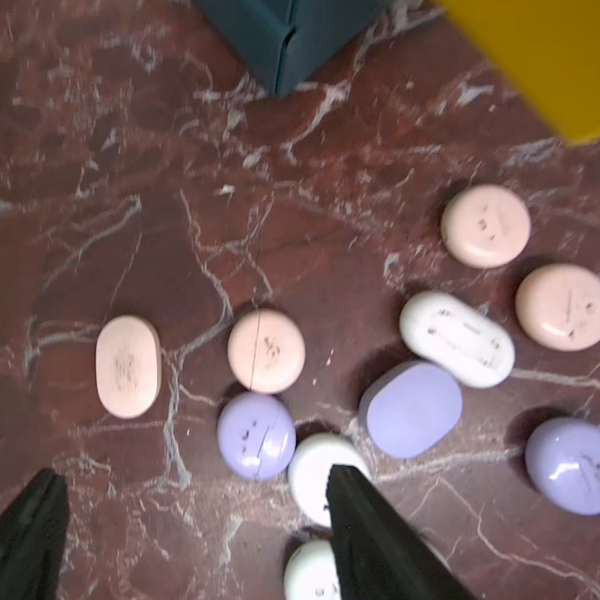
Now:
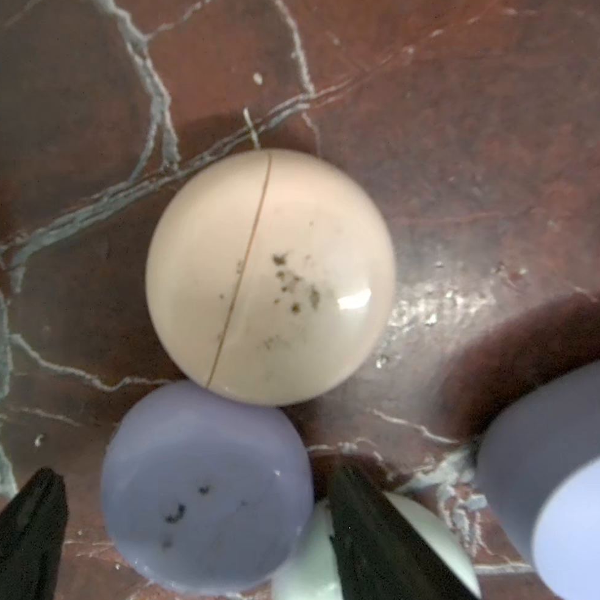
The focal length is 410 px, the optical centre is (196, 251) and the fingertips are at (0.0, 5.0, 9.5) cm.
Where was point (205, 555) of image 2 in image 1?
[259, 449]
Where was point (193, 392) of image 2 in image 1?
[246, 393]
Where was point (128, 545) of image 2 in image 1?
[230, 454]
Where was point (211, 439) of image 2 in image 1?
[254, 406]
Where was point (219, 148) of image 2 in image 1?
[245, 310]
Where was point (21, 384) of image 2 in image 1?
[182, 406]
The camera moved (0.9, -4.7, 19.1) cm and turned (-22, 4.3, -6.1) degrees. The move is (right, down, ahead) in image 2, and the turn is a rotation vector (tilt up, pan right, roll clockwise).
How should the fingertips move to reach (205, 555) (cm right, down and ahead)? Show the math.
Same point in image 1: (259, 449)
Lens distortion: small
Without the rotation = (259, 449) rotated by (22, -4.3, 6.1) degrees = (212, 281)
Disparity in y = 281 - 555 = -274 px
Pixels from centre = 281 - 251 = 30 px
Depth = (focal length * move down - pixels from centre * move ahead) / disparity = (410 * (-4.7) - 30 * 19.1) / (-274) = (-1927 - 573) / (-274) = -2500 / (-274) = 9.1 cm
Right of the camera ≈ 0.2 cm
Down from the camera ≈ 6.3 cm
From the fingertips = (right, down, depth) - fingertips = (0.2, 6.3, 9.1) - (0.0, 5.0, 9.5) = (0.2, 1.3, -0.4) cm
Would closing now pinch that exact spot? yes
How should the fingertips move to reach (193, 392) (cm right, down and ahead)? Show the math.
Same point in image 1: (246, 393)
Lens distortion: small, but non-square pixels can throw off triangulation
Estimated depth ≈ 9.1 cm
Right of the camera = (x - centre x) * depth / focal length = (193 - 196) * 9.1 / 410 = -0.1 cm
Down from the camera = (y - centre y) * depth / focal length = (392 - 251) * 9.1 / 410 = 3.1 cm
From the fingertips = (right, down, depth) - fingertips = (-0.1, 3.1, 9.1) - (0.0, 5.0, 9.5) = (-0.1, -1.9, -0.4) cm
Would closing now pinch that exact spot? no
